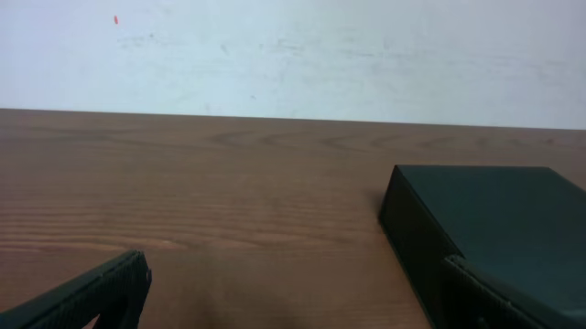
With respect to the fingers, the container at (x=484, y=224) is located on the right.
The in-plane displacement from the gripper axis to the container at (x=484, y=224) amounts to 16.5 cm right and 8.6 cm down.
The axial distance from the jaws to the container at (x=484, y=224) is 13.6 cm.
